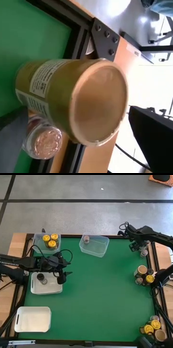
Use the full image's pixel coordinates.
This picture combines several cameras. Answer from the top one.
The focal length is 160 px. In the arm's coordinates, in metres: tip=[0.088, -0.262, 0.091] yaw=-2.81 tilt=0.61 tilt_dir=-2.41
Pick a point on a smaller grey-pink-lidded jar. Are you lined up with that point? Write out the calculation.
Smaller grey-pink-lidded jar: at (46, 142)
Spot straight below the gripper: (79, 113)
Gap right in the image: about -0.005 m
Gap up in the image: about -0.037 m
Image right, in the arm's axes = (cos(yaw), sin(yaw)) = (cos(-2.81), sin(-2.81)) = (-0.946, -0.326)
Image up, in the arm's axes = (-sin(yaw), cos(yaw)) = (0.326, -0.946)
Move = gap right * image right + gap up * image up = -0.005 * (-0.946, -0.326) + (-0.037) * (0.326, -0.946) = (-0.007, 0.037) m
Target = tip + move = (0.088, -0.262) + (-0.007, 0.037) = (0.081, -0.225) m
Length of the move = sqrt((-0.007)^2 + 0.037^2) = 0.038 m
Lined up (within 0.02 m)? 0.038 >= 0.02, so no
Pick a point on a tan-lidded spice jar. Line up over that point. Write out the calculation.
Tan-lidded spice jar: at (96, 104)
Spot straight below the gripper: (79, 113)
Gap right in the image: about 0.004 m
Gap up in the image: about 0.008 m
Image right, in the arm's axes = (cos(yaw), sin(yaw)) = (cos(-2.81), sin(-2.81)) = (-0.946, -0.326)
Image up, in the arm's axes = (-sin(yaw), cos(yaw)) = (0.326, -0.946)
Move = gap right * image right + gap up * image up = 0.004 * (-0.946, -0.326) + 0.008 * (0.326, -0.946) = (-0.001, -0.009) m
Target = tip + move = (0.088, -0.262) + (-0.001, -0.009) = (0.087, -0.271) m
Length of the move = sqrt((-0.001)^2 + (-0.009)^2) = 0.009 m
Lined up before moving (within 0.02 m)? 0.009 < 0.02, so yes
